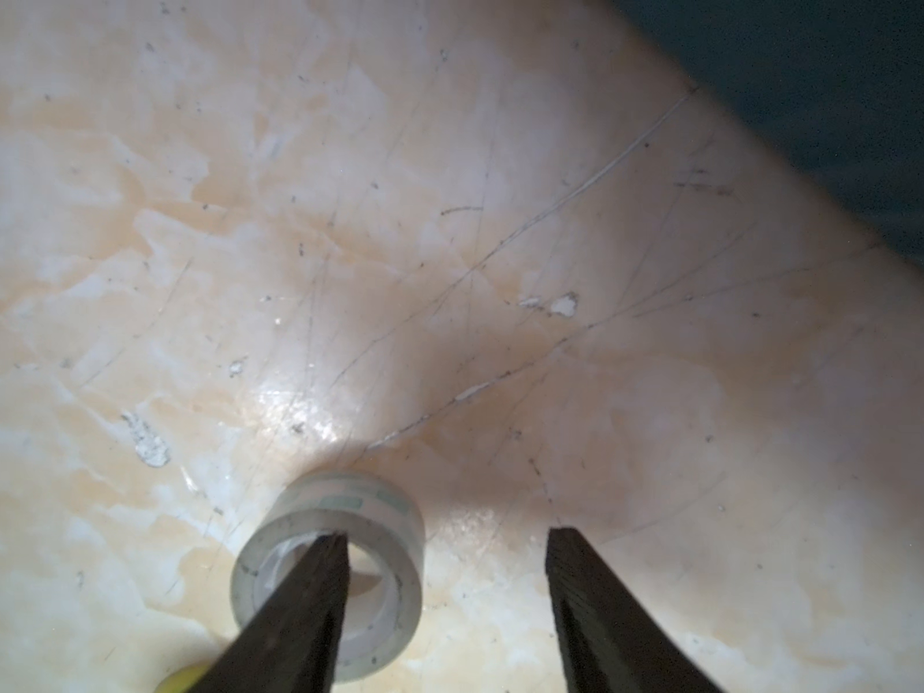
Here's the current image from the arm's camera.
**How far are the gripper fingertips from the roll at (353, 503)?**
2.6 cm

